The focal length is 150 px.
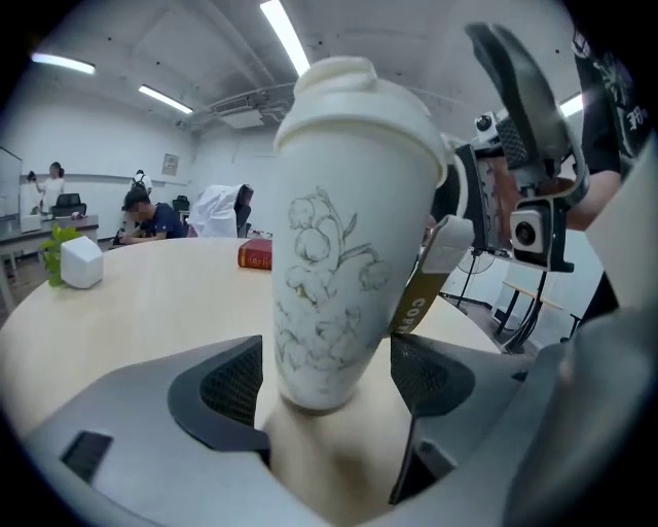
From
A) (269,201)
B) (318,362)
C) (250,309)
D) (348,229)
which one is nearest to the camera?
(348,229)

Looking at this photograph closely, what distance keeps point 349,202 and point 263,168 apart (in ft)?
12.537

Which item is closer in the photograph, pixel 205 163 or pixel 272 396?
pixel 272 396

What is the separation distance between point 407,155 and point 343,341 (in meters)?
0.082

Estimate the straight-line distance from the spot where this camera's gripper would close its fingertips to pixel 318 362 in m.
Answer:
0.038

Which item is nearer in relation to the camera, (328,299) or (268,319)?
(328,299)

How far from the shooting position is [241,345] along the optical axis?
0.067 metres

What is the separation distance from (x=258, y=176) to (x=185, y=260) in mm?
3479

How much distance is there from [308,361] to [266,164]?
12.584 ft

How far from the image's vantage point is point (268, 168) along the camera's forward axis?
9.639ft

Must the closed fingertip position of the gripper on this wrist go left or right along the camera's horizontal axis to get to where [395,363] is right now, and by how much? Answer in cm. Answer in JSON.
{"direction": "right", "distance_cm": 3.1}

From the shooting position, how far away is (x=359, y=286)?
6.2 cm

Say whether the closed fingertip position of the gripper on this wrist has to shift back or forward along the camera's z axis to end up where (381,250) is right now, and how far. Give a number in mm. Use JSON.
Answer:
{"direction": "back", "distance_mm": 53}

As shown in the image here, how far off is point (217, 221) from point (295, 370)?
37.17 inches

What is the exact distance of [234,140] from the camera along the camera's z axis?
2.939m

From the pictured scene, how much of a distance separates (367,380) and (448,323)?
247mm

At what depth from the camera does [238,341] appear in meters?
0.070

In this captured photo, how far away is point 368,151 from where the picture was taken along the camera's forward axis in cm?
4.4

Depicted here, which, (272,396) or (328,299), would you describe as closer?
(328,299)

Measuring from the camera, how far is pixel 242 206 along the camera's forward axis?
33.60 inches

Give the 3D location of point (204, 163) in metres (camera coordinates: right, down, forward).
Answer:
(-3.450, -2.730, 3.168)

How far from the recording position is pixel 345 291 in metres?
0.062

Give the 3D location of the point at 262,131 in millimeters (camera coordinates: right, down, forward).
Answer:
(-1537, -3024, 2806)

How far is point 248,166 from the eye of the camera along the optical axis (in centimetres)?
299.9

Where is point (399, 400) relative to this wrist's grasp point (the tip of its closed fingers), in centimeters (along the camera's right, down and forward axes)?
(5.8, 7.8, 0.1)

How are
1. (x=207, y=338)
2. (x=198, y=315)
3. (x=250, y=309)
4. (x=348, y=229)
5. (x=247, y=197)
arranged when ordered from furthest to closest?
(x=247, y=197) > (x=250, y=309) > (x=198, y=315) > (x=207, y=338) > (x=348, y=229)

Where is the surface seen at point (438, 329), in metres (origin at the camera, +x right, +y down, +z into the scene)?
(0.201, 0.125, 0.240)
